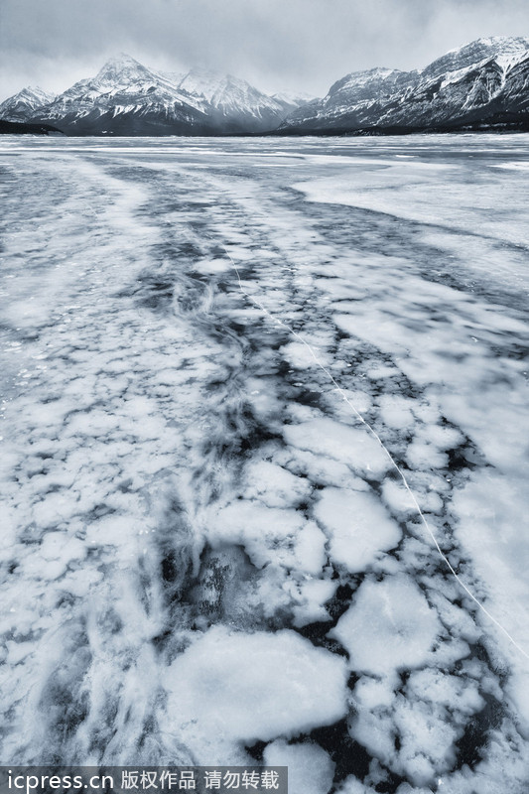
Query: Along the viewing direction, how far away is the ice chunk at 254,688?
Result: 1.72 meters.
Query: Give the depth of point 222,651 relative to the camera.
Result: 1.73 meters.
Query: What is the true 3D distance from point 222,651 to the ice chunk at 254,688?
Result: 0.16 meters.
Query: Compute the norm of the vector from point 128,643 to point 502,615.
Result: 1.27 meters.
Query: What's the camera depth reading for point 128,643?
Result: 1.73 meters.
